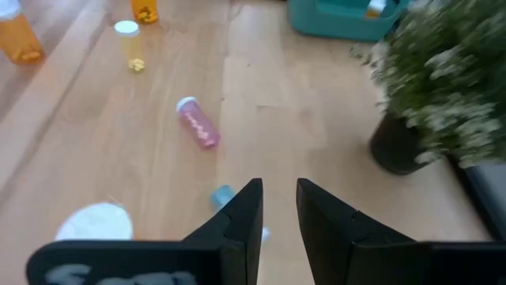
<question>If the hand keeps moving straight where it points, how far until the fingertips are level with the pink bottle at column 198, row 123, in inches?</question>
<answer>about 7.7 in</answer>
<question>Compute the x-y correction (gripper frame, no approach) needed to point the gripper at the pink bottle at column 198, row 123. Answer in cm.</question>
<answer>7.7 cm to the left / 2.7 cm down</answer>
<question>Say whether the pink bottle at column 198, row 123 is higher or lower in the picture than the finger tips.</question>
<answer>higher</answer>
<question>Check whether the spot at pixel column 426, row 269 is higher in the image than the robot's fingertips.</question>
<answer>no</answer>
